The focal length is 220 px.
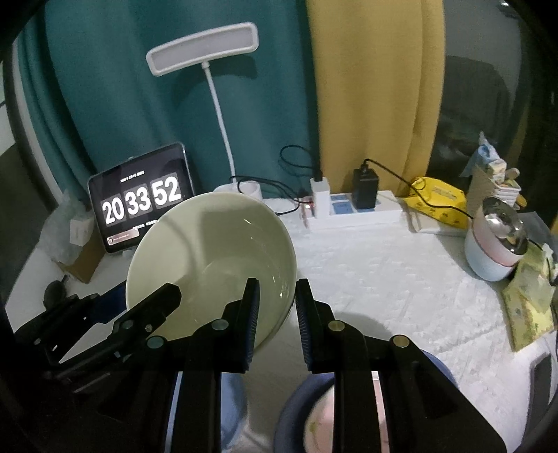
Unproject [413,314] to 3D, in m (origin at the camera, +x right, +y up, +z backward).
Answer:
(0.190, -0.121, -0.236)

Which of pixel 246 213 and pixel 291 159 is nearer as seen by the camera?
pixel 246 213

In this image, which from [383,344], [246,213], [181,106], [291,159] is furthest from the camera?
[291,159]

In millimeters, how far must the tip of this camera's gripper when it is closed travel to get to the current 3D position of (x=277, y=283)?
30

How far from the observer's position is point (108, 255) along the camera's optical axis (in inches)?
15.38

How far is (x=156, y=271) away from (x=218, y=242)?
57 mm

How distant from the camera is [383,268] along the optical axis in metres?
0.304

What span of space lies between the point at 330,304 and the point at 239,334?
230 millimetres

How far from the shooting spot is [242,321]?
3.26 inches

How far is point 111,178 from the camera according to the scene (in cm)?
34.5

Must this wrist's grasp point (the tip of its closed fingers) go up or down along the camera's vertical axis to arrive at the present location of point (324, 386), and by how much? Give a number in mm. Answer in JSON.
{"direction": "down", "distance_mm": 104}

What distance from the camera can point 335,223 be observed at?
376 mm

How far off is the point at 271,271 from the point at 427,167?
1.280ft

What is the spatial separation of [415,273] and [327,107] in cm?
29.6

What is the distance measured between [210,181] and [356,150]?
0.296 metres

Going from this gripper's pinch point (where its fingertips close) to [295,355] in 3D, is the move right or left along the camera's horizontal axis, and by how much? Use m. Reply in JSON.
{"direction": "right", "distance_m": 0.022}

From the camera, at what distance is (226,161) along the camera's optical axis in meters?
0.391

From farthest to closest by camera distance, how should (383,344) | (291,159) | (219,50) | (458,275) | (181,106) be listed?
(291,159)
(181,106)
(458,275)
(219,50)
(383,344)

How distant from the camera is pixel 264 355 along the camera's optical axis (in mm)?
234

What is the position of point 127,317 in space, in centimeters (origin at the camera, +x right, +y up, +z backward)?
(-8.0, -4.9, -8.7)

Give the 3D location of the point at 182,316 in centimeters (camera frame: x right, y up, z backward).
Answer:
(-7.6, -7.2, -15.1)

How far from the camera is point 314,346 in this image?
0.231ft

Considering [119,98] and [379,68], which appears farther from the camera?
[119,98]

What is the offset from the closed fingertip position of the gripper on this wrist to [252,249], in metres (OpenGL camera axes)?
(-0.020, 0.019, -0.041)

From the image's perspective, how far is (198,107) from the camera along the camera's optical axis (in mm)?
313

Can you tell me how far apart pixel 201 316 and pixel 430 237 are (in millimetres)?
390

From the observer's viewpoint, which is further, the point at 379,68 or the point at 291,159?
the point at 291,159
